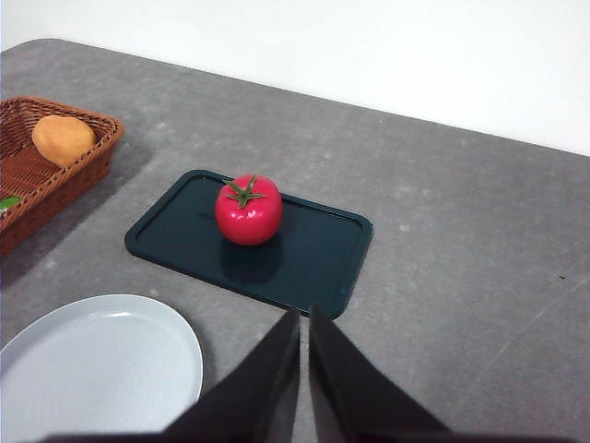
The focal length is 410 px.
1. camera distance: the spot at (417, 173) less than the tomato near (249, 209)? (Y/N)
N.
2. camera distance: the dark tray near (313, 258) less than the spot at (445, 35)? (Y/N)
Y.
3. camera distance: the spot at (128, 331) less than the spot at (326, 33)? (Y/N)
Y.
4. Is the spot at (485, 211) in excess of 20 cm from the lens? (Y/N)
Y.
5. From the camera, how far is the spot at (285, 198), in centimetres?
55 cm.
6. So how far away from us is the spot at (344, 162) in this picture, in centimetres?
63 cm.
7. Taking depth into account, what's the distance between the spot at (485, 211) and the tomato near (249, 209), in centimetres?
32 cm.
